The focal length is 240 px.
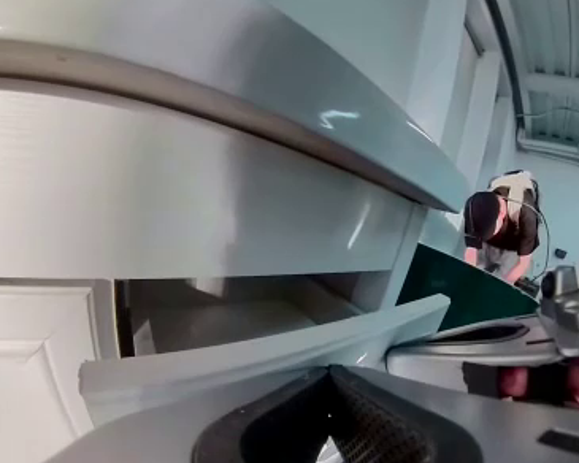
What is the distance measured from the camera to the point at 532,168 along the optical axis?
257.3 cm

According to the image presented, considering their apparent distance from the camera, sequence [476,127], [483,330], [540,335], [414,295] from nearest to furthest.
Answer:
[540,335] → [483,330] → [414,295] → [476,127]

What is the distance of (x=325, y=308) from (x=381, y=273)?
9.6 centimetres

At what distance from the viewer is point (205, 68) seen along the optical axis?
82mm

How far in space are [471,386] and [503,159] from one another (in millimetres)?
3417

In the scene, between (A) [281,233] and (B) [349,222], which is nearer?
(A) [281,233]

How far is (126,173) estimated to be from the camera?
0.346 feet

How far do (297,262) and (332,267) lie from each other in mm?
42

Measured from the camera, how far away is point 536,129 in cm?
247.1

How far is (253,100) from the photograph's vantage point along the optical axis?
95 mm

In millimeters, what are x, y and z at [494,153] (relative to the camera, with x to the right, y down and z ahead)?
(2239, -957, 2064)

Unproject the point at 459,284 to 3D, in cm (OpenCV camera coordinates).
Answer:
(31.3, 9.5, 36.7)

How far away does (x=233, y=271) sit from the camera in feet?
0.502

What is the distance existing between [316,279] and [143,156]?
0.978 feet

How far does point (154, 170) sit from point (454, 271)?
46.3cm

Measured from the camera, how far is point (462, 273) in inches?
14.33

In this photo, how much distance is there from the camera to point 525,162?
2643 millimetres

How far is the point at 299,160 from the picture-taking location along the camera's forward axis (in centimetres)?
15.6

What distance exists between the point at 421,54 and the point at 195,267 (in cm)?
164.0

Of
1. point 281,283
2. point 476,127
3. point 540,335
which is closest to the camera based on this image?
point 540,335

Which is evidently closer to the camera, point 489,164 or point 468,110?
point 468,110

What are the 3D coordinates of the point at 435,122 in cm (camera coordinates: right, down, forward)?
(78.0, -62.5, 112.6)

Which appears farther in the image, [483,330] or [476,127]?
[476,127]
